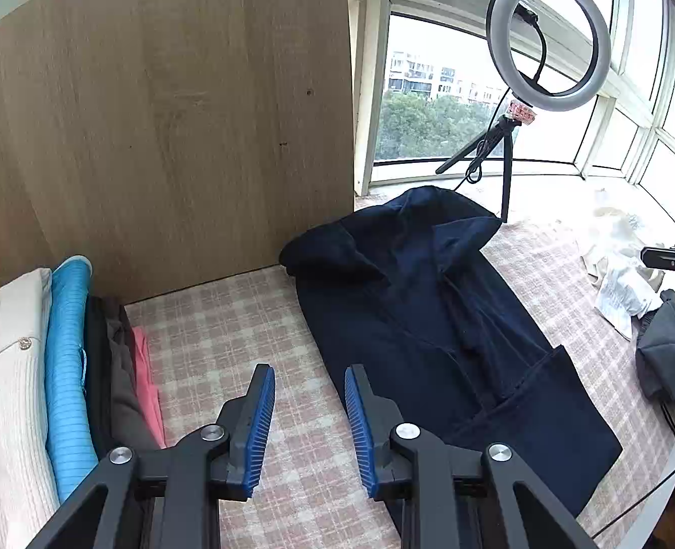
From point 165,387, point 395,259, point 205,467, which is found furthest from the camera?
point 395,259

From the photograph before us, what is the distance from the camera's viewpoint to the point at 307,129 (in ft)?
0.902

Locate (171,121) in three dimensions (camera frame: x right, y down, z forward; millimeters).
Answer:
(-139, -136, 216)

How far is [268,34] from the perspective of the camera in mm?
200

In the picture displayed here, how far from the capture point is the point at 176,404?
0.772 feet

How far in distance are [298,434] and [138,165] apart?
27.8 centimetres

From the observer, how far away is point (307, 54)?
0.227 m

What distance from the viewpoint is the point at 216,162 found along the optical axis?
257mm

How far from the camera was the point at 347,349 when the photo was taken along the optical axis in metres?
0.284

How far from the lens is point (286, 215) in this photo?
32.3 cm

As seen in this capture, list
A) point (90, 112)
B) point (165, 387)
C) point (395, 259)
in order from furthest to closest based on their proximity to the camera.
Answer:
point (395, 259) → point (165, 387) → point (90, 112)

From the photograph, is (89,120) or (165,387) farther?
(165,387)

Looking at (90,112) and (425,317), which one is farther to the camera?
(425,317)

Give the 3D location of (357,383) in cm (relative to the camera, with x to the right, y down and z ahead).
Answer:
(0.7, 3.6, 9.9)

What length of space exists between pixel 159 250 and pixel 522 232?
553 millimetres

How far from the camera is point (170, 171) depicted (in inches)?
9.48

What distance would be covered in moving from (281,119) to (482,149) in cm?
37.2

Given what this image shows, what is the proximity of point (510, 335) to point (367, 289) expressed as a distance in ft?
0.564

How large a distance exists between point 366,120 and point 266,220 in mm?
219

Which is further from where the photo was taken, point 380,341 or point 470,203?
point 470,203

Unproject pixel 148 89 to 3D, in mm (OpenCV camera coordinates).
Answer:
(-152, -159, 189)

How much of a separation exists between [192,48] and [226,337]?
0.899 feet

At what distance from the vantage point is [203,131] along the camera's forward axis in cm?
23.4
